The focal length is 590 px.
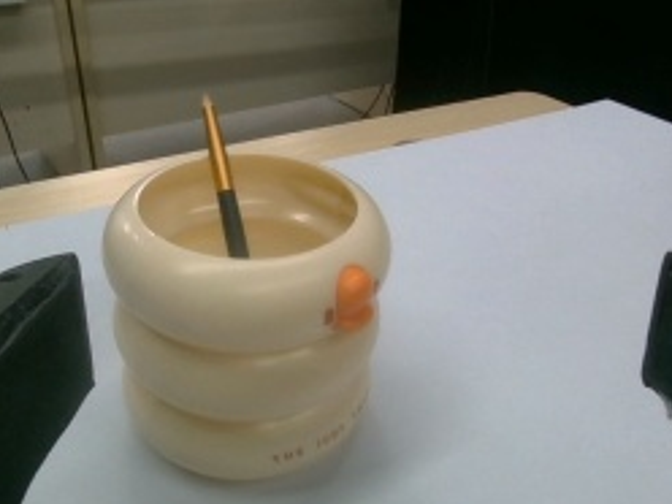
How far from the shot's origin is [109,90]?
1426 millimetres

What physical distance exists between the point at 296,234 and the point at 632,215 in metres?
0.29

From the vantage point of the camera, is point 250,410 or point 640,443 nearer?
point 250,410

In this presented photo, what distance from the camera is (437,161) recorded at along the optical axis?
0.48 m

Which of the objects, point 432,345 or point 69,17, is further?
point 69,17

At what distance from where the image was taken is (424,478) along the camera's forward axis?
234mm

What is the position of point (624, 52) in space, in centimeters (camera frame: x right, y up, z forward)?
(56.2, 39.0, 116.2)

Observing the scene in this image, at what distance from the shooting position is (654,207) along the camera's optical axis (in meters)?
0.45

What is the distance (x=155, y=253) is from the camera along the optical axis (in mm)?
177

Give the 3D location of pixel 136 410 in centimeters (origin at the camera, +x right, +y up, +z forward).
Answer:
(-7.6, -6.0, 22.0)

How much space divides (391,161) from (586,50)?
97.0cm

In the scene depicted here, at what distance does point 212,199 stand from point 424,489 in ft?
0.46

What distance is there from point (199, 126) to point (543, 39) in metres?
0.91

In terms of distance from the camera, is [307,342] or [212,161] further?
[212,161]

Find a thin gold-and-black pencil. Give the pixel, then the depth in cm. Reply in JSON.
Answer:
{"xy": [220, 182], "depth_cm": 22.7}

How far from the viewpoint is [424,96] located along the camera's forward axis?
1518 mm

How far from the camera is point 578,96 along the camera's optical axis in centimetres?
129.2

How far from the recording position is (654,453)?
0.834ft
